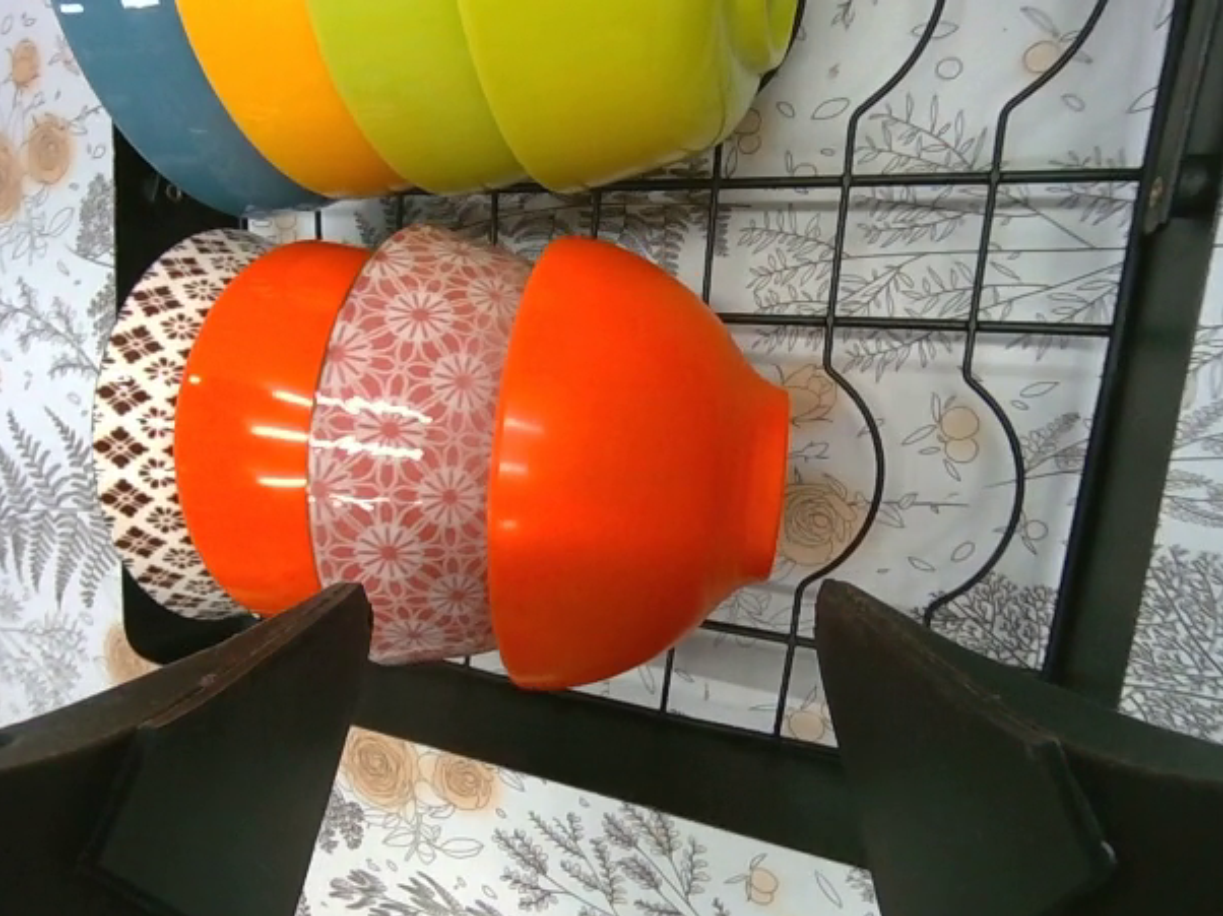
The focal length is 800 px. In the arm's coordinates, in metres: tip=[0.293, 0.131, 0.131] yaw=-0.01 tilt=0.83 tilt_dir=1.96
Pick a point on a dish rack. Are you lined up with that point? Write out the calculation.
Dish rack: pixel (1134, 407)
Going straight down, the gripper lands at: (615, 585)
Offset right in the picture ≈ 0.099 m
Offset up in the picture ≈ 0.036 m
Picture right, in the arm's axes = (cos(yaw), sin(yaw)) = (cos(-0.01), sin(-0.01)) = (1.000, -0.010)
Picture up, in the arm's axes = (-sin(yaw), cos(yaw)) = (0.010, 1.000)
Move = offset right × picture right + offset up × picture up = 0.099 × (1.000, -0.010) + 0.036 × (0.010, 1.000) = (0.099, 0.035) m
Goal = tip + move = (0.293, 0.131) + (0.099, 0.035) = (0.392, 0.166) m
Length of the move = √(0.099² + 0.035²) = 0.105 m
Lined up (within 0.02 m)? 0.105 ≥ 0.02, so no
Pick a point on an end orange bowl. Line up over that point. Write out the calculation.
End orange bowl: pixel (636, 458)
Going straight down, the gripper lands at: (615, 585)
Offset right in the picture ≈ 0.005 m
Offset up in the picture ≈ 0.026 m
Picture right, in the arm's axes = (cos(yaw), sin(yaw)) = (cos(-0.01), sin(-0.01)) = (1.000, -0.010)
Picture up, in the arm's axes = (-sin(yaw), cos(yaw)) = (0.010, 1.000)
Move = offset right × picture right + offset up × picture up = 0.005 × (1.000, -0.010) + 0.026 × (0.010, 1.000) = (0.005, 0.026) m
Goal = tip + move = (0.293, 0.131) + (0.005, 0.026) = (0.298, 0.157) m
Length of the move = √(0.005² + 0.026²) = 0.026 m
Lined up already (within 0.02 m)? 0.026 ≥ 0.02, so no
